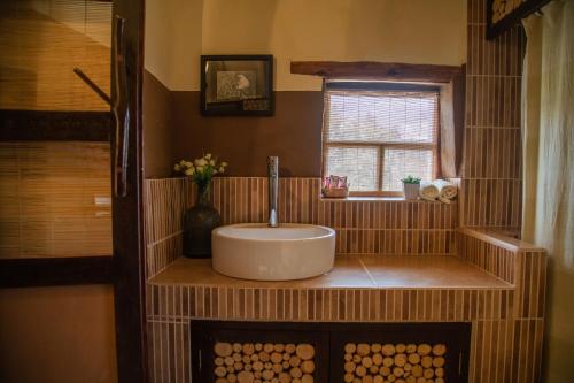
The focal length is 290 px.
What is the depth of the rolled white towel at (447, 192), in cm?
155.6
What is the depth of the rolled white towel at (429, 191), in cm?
157.3
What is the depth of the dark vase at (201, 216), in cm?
141.6
